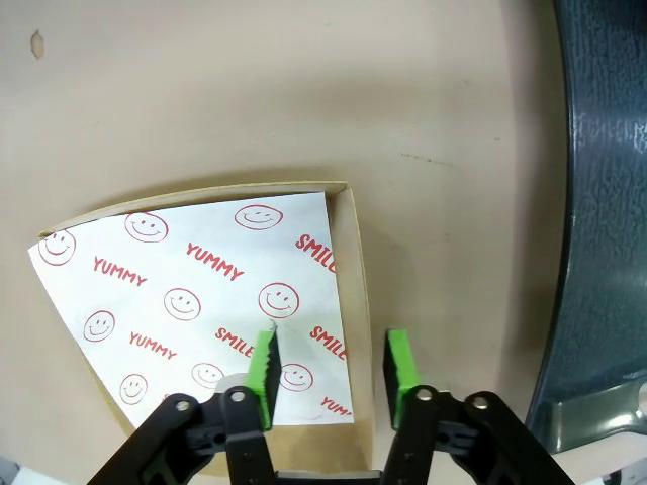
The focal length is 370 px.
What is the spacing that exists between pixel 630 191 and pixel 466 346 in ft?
0.361

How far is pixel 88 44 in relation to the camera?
12.2 centimetres

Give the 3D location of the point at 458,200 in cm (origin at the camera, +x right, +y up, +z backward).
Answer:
(5.3, 2.0, -13.9)

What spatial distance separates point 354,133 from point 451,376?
0.124 meters

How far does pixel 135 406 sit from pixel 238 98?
0.530ft

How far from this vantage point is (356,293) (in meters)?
0.147

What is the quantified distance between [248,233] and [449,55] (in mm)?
105

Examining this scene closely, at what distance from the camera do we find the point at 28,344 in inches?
7.24

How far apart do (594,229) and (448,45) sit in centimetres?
10.2

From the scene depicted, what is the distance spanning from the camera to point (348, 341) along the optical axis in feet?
0.529

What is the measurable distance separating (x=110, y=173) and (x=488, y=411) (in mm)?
172

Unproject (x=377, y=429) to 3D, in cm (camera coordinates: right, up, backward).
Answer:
(2.9, -9.9, -18.4)

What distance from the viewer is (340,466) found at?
0.539ft

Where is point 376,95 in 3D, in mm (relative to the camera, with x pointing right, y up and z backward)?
(19, 58, -128)

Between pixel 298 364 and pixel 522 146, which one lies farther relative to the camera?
pixel 298 364

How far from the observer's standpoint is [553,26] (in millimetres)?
111

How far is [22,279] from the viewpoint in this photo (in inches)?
6.55

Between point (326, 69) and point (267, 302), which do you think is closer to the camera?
point (326, 69)

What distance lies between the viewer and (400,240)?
5.77 inches

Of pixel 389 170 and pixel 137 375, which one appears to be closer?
pixel 389 170

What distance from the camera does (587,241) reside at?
13.6 centimetres
